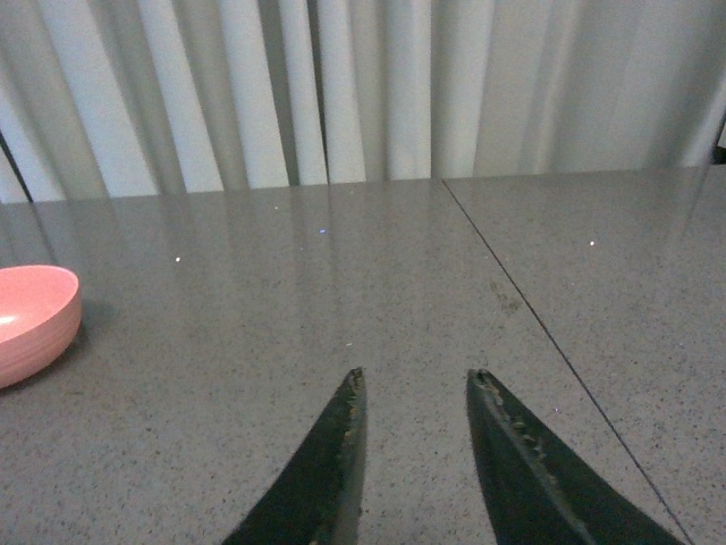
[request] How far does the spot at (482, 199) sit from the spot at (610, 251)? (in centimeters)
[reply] ~20.8 cm
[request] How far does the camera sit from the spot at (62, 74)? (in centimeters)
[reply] ~63.9 cm
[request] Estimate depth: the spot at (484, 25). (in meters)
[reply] ~0.650 m
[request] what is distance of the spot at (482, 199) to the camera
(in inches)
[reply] ~26.4 in
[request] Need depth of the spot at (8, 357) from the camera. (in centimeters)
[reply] ~30.8 cm
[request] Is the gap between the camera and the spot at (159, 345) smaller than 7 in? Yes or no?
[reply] no
